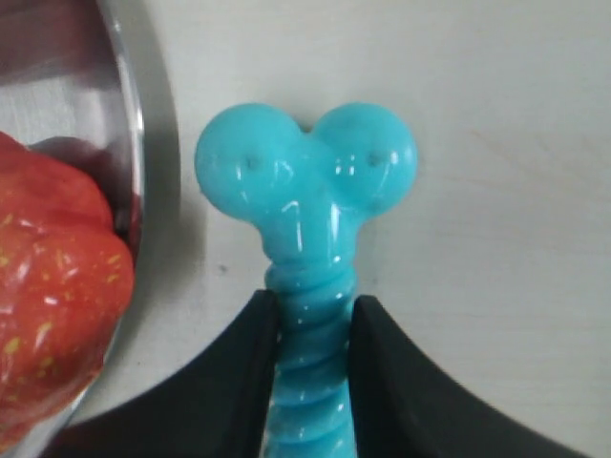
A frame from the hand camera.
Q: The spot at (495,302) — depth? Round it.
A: Around 6 in
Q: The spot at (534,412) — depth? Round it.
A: Around 6 in
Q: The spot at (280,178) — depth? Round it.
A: Around 4 in
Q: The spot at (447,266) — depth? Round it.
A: Around 6 in
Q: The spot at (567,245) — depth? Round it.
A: Around 6 in
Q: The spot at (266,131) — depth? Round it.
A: Around 4 in
